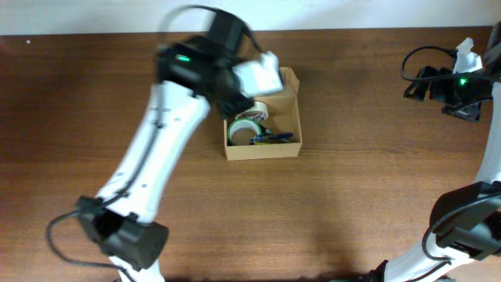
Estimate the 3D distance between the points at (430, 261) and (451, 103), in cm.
29.6
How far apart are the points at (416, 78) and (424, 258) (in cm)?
35.1
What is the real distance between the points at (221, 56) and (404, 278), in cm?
49.3
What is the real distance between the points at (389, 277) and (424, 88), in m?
0.364
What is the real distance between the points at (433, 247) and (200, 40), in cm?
46.5
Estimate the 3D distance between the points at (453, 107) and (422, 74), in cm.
8.5
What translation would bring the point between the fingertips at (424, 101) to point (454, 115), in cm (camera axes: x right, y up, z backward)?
4.6, -3.3, 3.2
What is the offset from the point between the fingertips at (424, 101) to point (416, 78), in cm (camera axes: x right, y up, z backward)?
-4.2, 4.0, 5.5
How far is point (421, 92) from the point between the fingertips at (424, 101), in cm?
9.4
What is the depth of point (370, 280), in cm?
71.4
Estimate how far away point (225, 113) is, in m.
0.644
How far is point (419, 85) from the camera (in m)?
0.685
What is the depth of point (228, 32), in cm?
52.7
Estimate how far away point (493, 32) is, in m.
0.611
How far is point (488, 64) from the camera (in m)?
0.539
